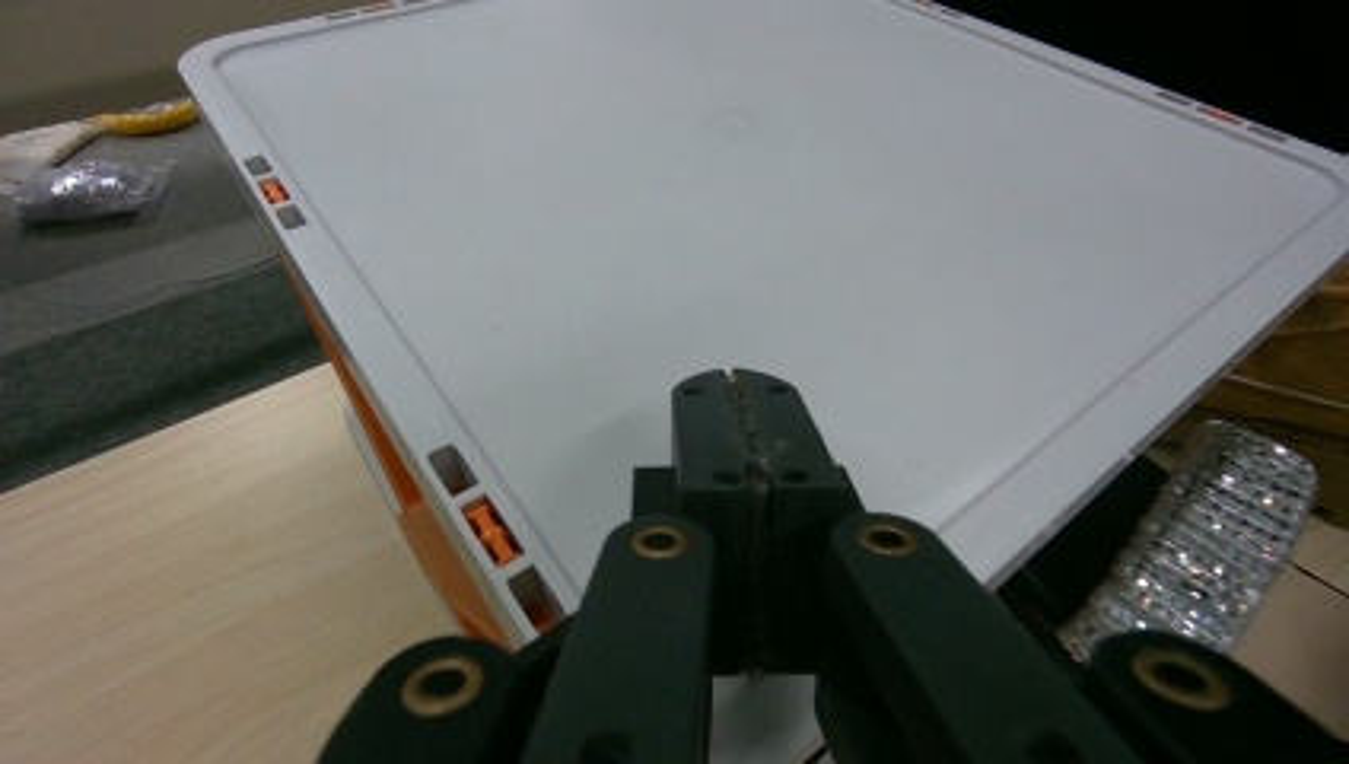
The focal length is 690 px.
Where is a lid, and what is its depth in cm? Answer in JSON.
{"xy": [796, 224], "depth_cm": 16.0}
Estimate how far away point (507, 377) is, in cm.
12.4
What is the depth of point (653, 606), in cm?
6.1
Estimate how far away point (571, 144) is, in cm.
18.0
